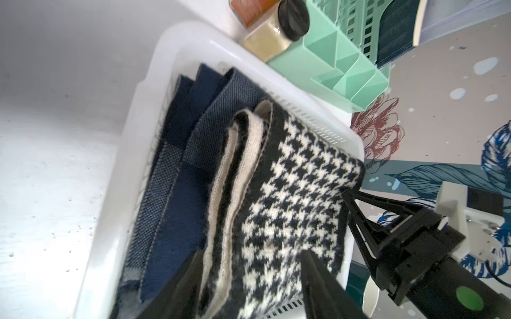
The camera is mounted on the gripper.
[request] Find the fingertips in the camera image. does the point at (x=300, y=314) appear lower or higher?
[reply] lower
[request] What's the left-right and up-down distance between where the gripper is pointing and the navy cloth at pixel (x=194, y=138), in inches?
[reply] left 2.1 inches, then up 1.2 inches
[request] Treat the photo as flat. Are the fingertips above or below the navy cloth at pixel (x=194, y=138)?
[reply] below
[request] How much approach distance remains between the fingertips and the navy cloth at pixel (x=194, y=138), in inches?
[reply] ~3.4 inches
